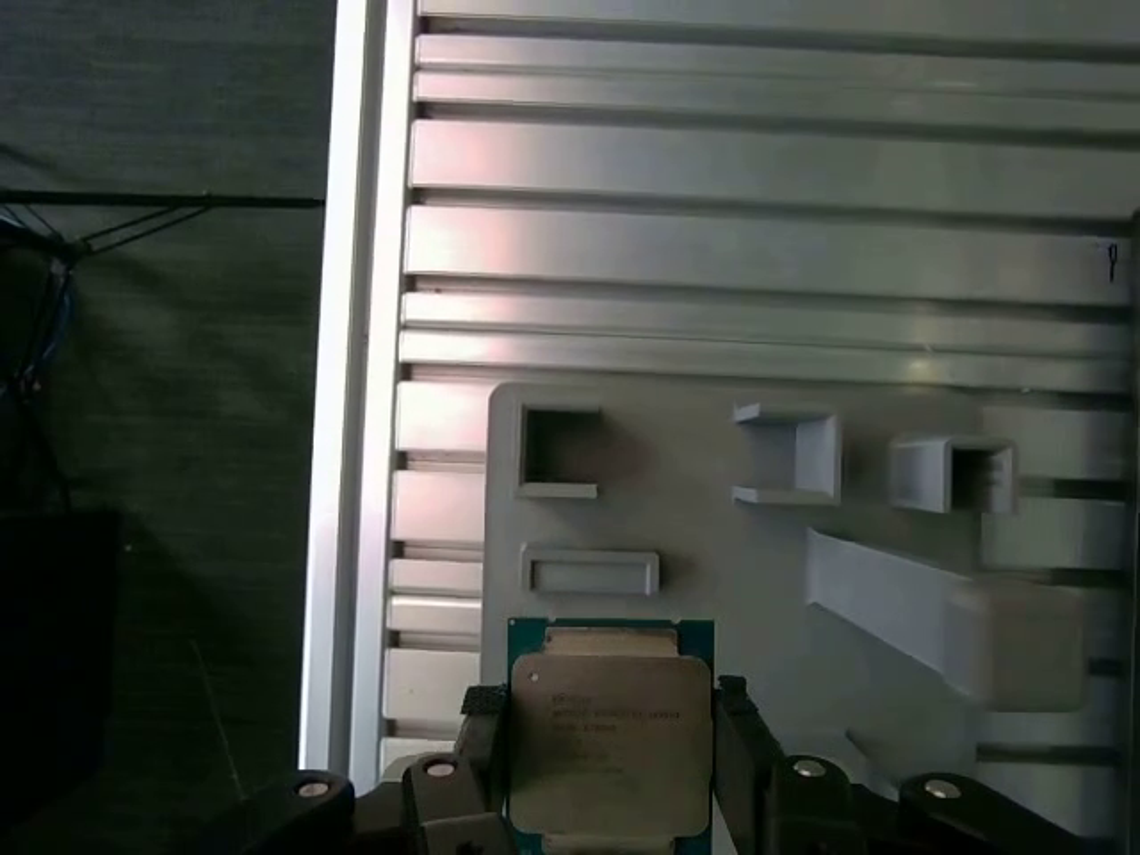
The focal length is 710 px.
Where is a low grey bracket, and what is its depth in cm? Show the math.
Pixel: (553, 570)
Edges: (523, 568), (658, 577)
Span in the image = √((658 − 523)² + (577 − 568)²) = 135 px
Actual span ≈ 5.7 cm
Distance = focal length × actual span / span in the image = 710 × 5.7 / 135 = 30.0 cm
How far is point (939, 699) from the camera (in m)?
0.307
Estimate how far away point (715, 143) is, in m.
0.320
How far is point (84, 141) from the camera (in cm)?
120.8
